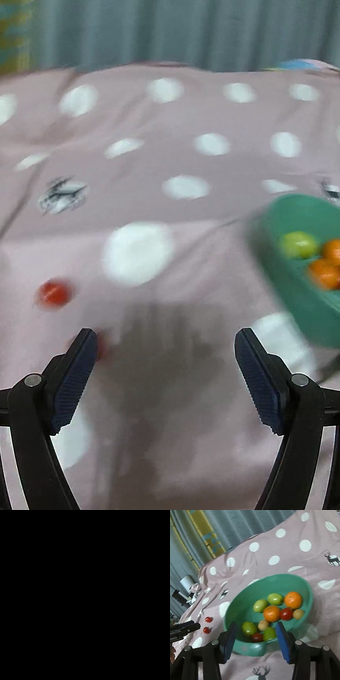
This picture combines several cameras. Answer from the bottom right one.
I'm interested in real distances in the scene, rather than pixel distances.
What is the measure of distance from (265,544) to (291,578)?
17.00 inches

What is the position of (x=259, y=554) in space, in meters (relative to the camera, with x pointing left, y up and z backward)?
(-0.029, 0.262, -0.582)

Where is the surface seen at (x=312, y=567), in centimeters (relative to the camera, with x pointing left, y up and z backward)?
(-23.0, 11.5, -33.5)

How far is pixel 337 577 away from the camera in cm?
24.0

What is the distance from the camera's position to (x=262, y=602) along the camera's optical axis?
0.279m

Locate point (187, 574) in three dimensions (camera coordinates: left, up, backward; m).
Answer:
(1.010, 0.318, -1.183)

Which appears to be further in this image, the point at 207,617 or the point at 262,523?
the point at 262,523

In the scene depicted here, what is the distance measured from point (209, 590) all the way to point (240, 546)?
0.395 metres

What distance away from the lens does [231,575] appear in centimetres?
70.4

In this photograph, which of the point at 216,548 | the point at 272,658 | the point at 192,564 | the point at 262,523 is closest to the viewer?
the point at 272,658

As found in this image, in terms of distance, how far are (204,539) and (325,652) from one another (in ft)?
4.255

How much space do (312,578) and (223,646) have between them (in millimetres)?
325

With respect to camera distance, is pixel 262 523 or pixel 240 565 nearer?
pixel 240 565

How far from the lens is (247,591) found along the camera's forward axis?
0.956ft

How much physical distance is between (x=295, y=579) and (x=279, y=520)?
3.108 feet

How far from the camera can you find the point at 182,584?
1129 mm

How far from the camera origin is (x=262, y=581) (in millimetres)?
289

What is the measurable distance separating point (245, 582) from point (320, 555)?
0.410 m

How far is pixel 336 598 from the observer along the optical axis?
18.7cm

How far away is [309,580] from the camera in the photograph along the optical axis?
0.937 feet

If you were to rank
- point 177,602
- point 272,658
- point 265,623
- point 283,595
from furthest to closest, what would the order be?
1. point 177,602
2. point 283,595
3. point 265,623
4. point 272,658

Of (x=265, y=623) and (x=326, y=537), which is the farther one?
(x=326, y=537)

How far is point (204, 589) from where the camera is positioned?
78.1 cm
